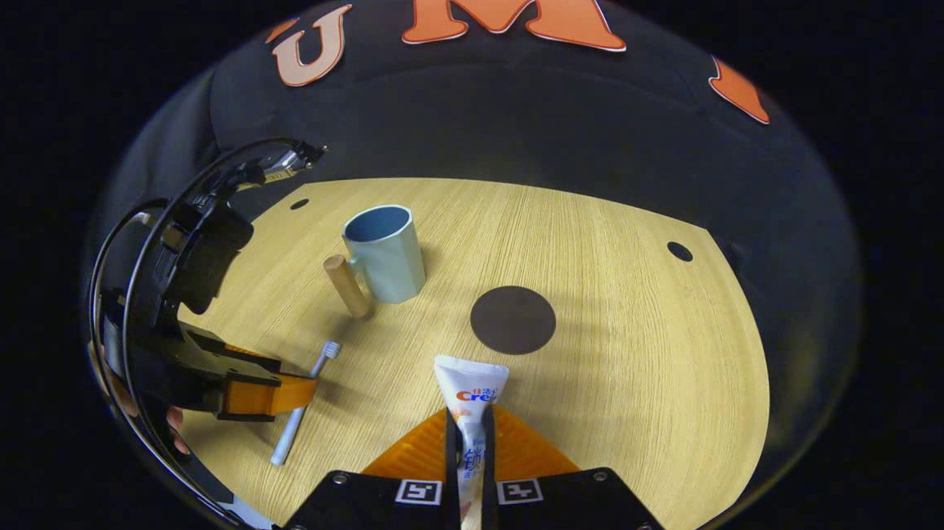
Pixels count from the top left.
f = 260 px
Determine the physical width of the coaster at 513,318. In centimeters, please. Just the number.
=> 8.3
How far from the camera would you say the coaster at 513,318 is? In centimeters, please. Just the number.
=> 24.3
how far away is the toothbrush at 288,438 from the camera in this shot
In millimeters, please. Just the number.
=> 162
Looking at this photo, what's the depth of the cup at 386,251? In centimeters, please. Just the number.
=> 21.3
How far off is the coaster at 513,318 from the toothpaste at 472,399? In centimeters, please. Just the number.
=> 12.6
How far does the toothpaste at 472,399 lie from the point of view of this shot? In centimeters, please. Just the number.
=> 13.1
